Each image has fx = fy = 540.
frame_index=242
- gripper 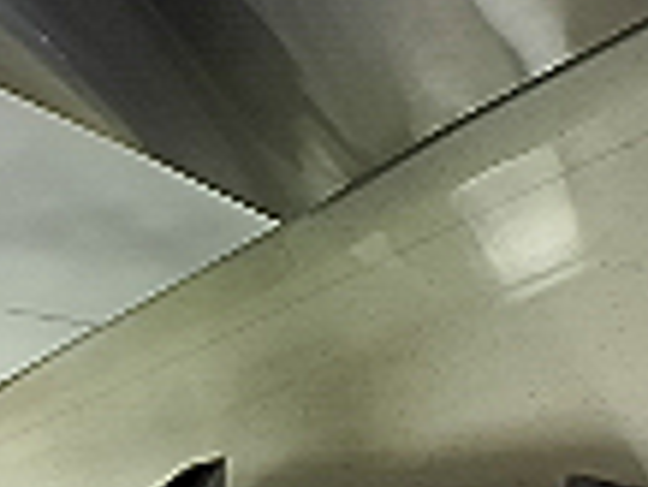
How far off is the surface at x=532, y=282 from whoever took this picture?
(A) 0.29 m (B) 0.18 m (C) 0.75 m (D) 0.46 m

C

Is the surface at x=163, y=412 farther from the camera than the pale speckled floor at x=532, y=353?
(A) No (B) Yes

B

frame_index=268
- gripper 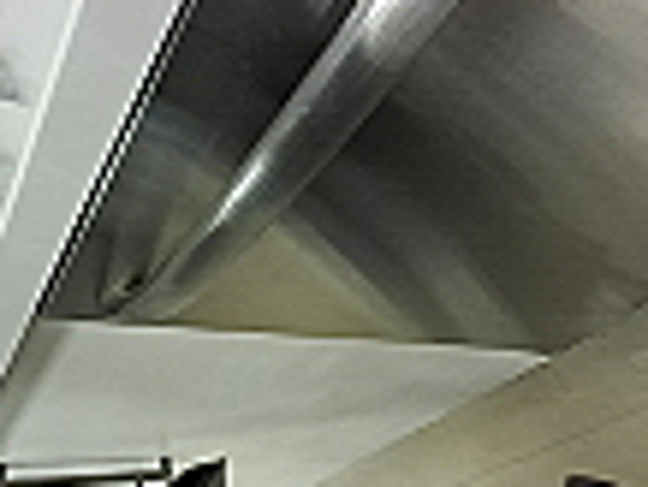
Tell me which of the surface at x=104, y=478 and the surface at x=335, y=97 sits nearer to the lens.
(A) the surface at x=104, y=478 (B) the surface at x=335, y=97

B

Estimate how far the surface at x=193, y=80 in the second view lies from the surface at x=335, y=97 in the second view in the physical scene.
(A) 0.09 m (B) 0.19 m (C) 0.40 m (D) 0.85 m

A

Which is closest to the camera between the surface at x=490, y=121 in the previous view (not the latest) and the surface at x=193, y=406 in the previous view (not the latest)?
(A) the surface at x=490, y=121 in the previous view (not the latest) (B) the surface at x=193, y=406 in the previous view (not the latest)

A

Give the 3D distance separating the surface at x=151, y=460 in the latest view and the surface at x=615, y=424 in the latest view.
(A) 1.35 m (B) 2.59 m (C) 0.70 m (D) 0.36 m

C

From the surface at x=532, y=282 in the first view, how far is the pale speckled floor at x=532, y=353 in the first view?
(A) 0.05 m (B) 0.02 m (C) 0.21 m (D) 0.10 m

D

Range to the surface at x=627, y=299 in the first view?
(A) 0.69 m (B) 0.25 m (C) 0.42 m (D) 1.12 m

A

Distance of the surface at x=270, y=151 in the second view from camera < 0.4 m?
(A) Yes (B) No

A

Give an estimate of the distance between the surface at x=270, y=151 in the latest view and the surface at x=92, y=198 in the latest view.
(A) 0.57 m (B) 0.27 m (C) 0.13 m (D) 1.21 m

C

